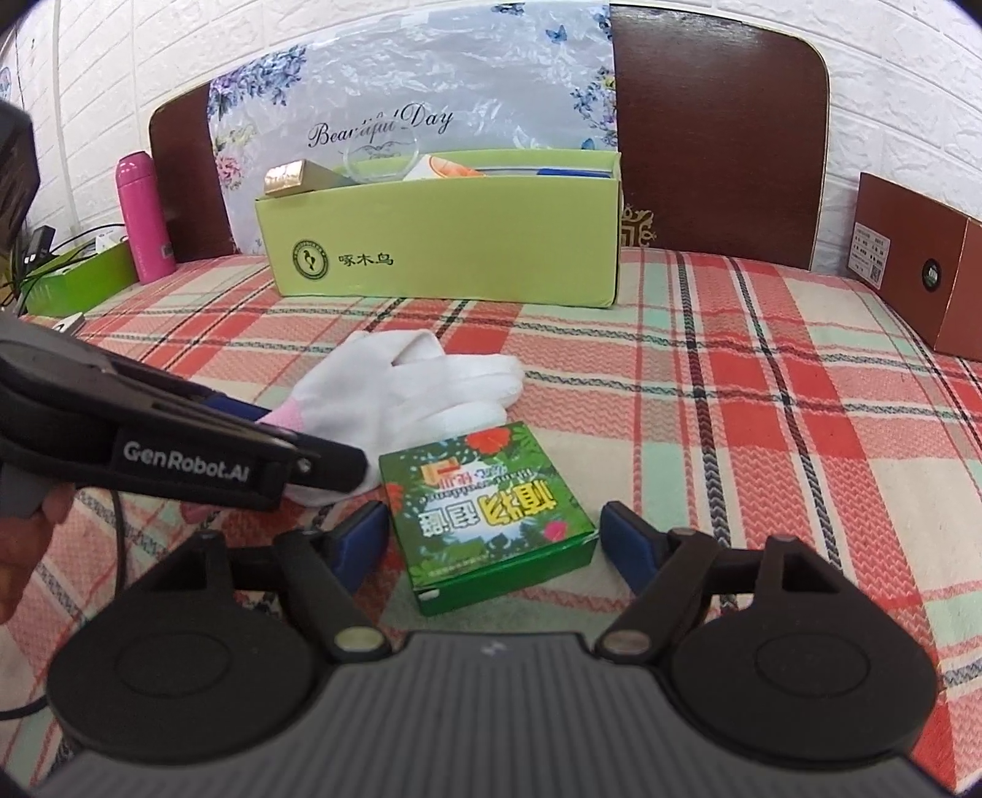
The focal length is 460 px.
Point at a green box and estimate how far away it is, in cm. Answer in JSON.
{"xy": [485, 519], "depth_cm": 12.9}
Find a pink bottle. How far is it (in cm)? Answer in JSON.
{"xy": [151, 247], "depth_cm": 49.1}
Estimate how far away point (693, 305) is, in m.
0.296
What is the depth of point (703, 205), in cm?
37.3
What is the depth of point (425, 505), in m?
0.134
